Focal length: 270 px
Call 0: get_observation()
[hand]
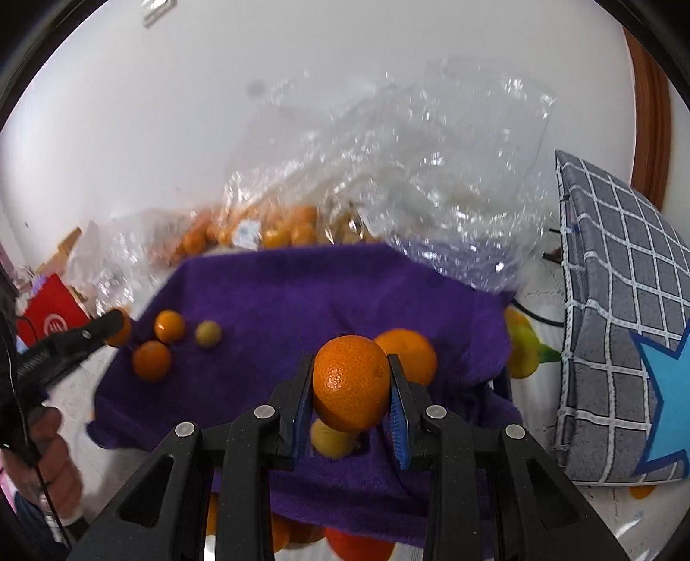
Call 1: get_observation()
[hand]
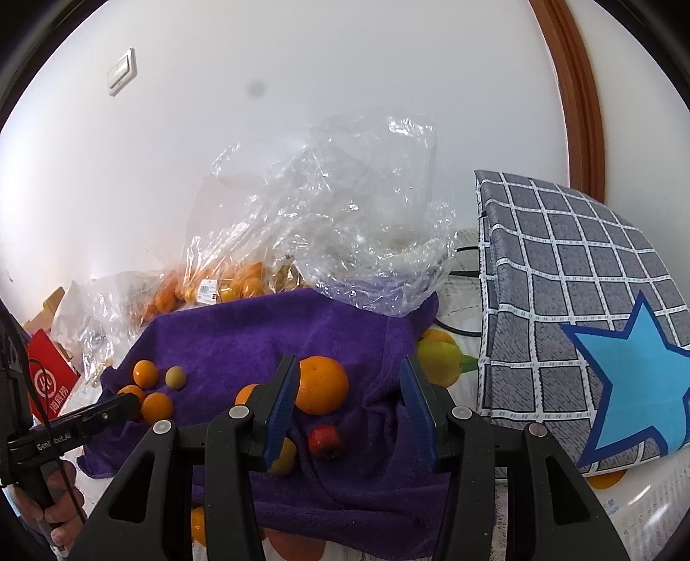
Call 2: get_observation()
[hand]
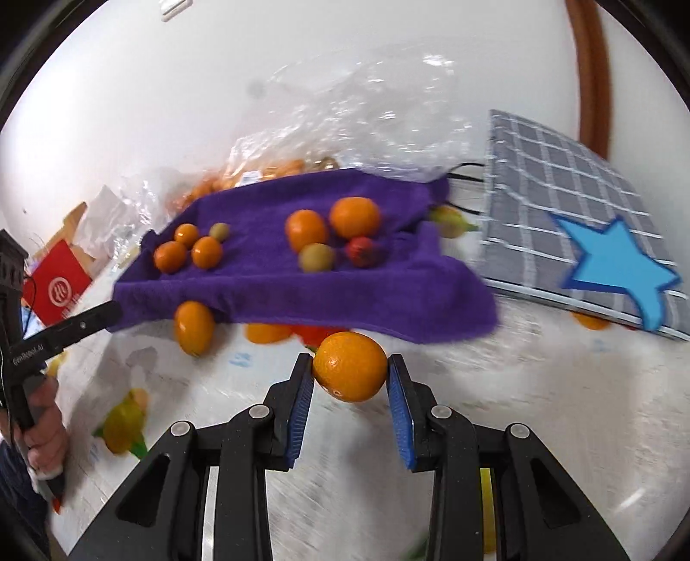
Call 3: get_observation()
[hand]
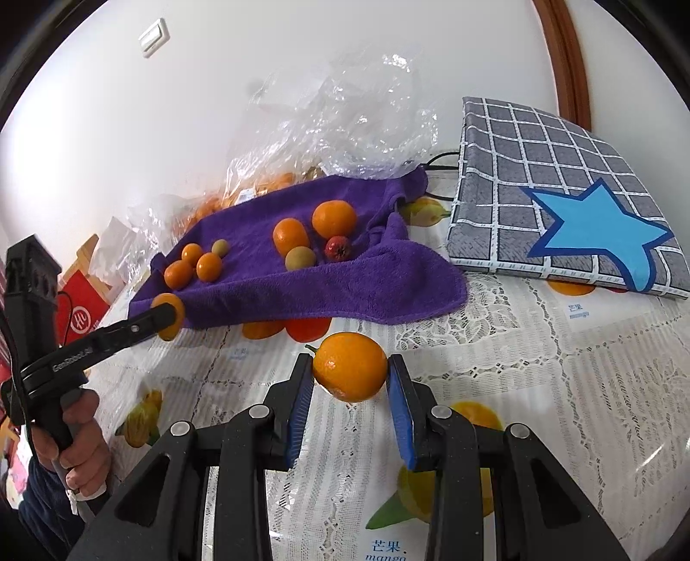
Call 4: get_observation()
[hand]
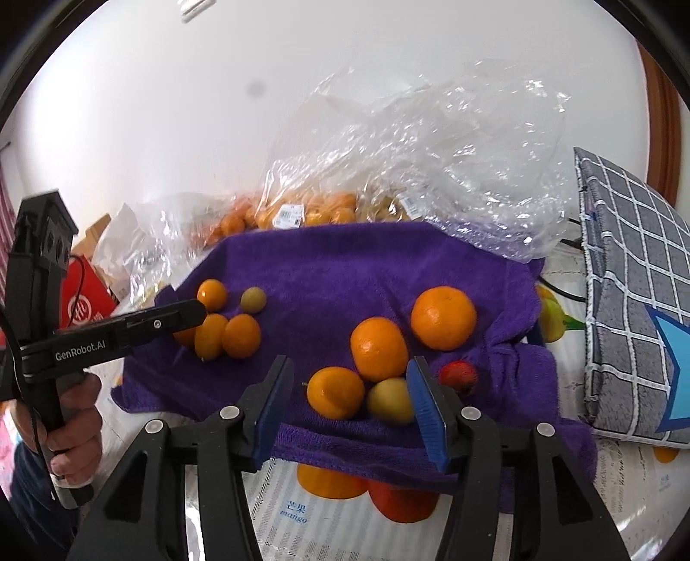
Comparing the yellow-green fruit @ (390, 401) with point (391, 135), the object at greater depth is point (391, 135).
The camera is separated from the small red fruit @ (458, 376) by 135 millimeters.
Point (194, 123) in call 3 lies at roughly 434 millimeters from the camera.
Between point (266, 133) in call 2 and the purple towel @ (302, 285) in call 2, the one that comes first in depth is the purple towel @ (302, 285) in call 2.
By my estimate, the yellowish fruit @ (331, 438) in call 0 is 126 millimeters from the camera.
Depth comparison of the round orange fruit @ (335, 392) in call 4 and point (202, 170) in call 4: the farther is point (202, 170) in call 4.
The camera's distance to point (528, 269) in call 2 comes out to 157 millimeters.
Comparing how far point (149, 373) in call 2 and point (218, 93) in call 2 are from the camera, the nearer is point (149, 373) in call 2.
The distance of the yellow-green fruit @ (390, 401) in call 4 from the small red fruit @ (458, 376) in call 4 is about 41 millimeters.
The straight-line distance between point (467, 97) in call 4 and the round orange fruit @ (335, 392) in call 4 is 219 millimeters.
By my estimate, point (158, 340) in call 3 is 244 millimeters from the camera.
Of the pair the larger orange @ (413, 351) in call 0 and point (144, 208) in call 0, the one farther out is point (144, 208) in call 0.
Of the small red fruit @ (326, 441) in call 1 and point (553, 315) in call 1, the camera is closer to the small red fruit @ (326, 441) in call 1.
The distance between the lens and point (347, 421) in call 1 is 167 millimeters.
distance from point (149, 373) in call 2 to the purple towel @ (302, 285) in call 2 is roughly 156 millimeters
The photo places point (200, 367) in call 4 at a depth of 201 millimeters.
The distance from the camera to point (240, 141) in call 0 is 303 millimeters.
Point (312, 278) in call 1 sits 280 millimeters from the camera.
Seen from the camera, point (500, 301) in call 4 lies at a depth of 178 millimeters.
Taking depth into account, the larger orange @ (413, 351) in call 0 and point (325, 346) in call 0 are 59 millimeters apart.
